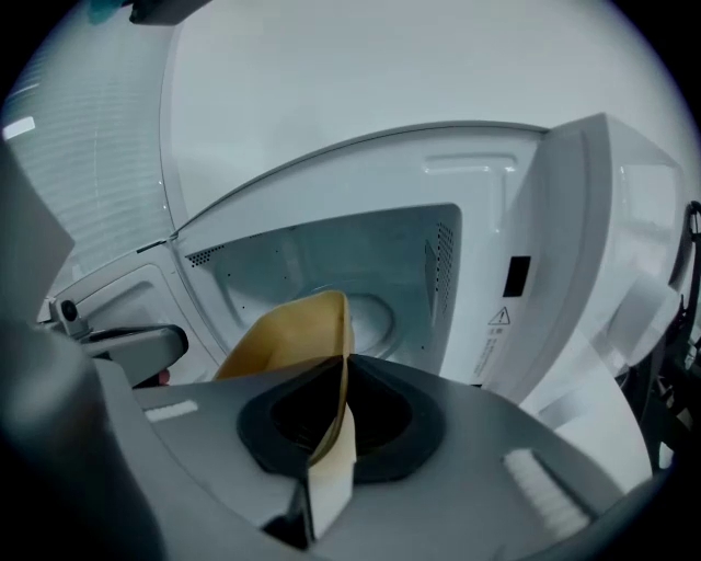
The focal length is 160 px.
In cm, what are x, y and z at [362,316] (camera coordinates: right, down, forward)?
(1.9, 6.5, 27.7)

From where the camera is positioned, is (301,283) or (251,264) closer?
(251,264)

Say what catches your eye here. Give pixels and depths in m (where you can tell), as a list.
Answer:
- open white microwave [360, 270]: 0.371 m
- container [288, 342]
- glass turntable [372, 323]

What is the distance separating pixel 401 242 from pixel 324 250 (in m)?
0.172

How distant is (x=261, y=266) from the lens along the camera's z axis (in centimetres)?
29.3

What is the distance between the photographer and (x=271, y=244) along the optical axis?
0.311 m

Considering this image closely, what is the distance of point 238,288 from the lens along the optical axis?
0.249m

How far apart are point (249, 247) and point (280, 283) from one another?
0.102m

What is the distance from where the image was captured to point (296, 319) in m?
0.186

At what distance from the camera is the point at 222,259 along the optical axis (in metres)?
0.215

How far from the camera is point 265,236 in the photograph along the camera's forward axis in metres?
0.295

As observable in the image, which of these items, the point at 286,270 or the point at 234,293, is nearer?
the point at 234,293

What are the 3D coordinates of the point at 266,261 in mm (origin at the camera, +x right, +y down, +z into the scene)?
(-165, -33, 304)

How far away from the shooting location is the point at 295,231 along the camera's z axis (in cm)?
35.9

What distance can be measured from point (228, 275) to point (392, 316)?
27.5 cm

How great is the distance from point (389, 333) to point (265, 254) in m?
0.265

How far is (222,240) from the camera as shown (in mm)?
120
